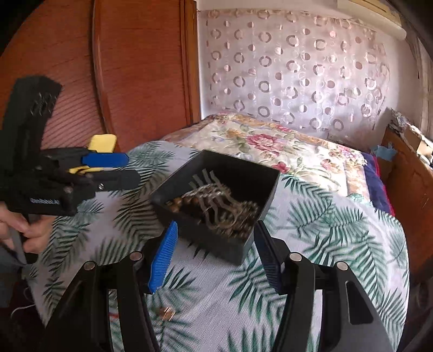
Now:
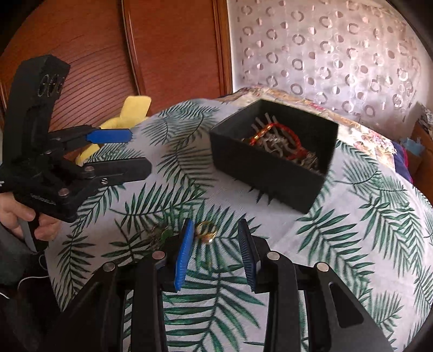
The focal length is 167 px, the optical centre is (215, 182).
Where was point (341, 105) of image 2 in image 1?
[309, 123]
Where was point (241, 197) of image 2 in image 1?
[181, 252]
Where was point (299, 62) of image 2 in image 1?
[265, 84]
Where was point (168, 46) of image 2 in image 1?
[134, 77]
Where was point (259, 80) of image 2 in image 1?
[226, 105]
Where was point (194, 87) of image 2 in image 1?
[160, 118]
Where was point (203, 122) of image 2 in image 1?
[156, 171]
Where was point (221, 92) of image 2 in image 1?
[187, 120]
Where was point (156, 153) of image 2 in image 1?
[114, 206]
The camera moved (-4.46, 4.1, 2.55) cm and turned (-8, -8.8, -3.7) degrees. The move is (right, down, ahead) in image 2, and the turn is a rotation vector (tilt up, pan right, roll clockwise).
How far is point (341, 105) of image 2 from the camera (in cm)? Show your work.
In image 1: (309, 123)
Lens distortion: too large to triangulate
Depth by eye ≈ 131.8 cm
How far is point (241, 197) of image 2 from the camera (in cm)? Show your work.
In image 1: (181, 252)
Lens distortion: too large to triangulate
Depth by eye ≈ 17.8 cm
